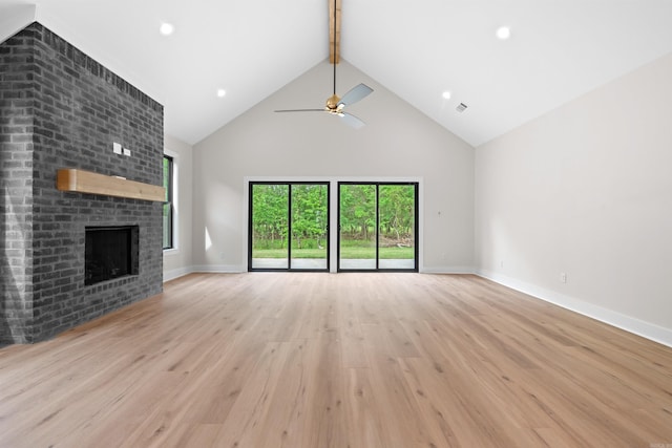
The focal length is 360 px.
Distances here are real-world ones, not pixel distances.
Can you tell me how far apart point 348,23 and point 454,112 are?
245 centimetres

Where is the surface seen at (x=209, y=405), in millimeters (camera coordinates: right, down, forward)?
(-707, 1015, 2018)

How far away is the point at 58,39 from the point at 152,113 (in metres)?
1.71

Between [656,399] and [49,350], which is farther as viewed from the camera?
[49,350]

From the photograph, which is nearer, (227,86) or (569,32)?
(569,32)

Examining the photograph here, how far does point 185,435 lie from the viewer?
1.73 meters

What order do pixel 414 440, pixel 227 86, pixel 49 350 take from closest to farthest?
pixel 414 440, pixel 49 350, pixel 227 86

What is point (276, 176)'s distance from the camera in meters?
7.47

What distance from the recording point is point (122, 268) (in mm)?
4625

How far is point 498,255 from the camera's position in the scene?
21.2 ft

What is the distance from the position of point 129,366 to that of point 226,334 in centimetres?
89

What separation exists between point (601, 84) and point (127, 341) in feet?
18.1

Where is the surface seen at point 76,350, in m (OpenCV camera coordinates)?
(-2.07, 1.01, 2.88)

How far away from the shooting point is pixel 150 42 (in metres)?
4.21

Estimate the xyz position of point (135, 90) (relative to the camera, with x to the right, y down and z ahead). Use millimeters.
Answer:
(-2587, -1725, 4672)

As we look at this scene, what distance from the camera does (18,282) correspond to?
10.1 ft

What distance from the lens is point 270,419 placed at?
1.88 m

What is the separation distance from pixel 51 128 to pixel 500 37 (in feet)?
15.9

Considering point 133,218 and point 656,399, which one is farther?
point 133,218

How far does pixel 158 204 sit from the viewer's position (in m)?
5.29

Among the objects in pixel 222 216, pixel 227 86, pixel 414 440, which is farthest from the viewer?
pixel 222 216

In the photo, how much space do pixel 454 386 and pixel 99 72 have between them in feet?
15.1

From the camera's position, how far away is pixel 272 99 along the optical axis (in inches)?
295
